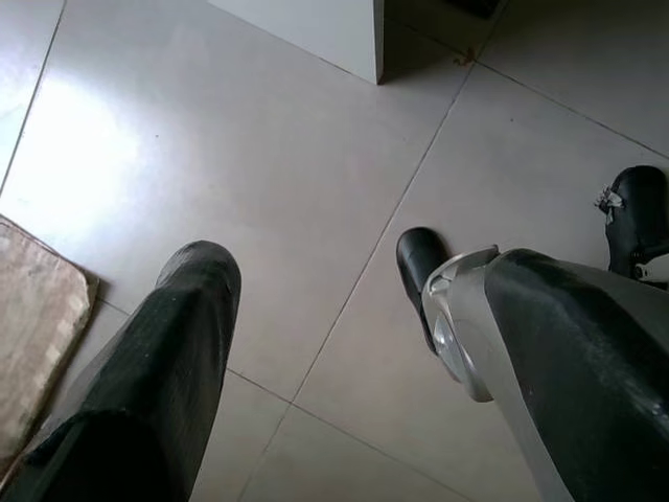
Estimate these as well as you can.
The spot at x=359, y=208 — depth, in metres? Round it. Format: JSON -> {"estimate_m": 0.64}
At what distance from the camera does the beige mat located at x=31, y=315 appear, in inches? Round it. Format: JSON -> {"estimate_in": 28}
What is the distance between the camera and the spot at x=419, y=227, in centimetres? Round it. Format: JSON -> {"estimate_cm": 63}
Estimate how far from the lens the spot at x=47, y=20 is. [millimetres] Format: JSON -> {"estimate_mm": 647}
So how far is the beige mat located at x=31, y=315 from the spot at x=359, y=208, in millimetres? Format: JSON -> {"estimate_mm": 574}
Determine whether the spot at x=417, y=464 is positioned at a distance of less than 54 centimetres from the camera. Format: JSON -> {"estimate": false}
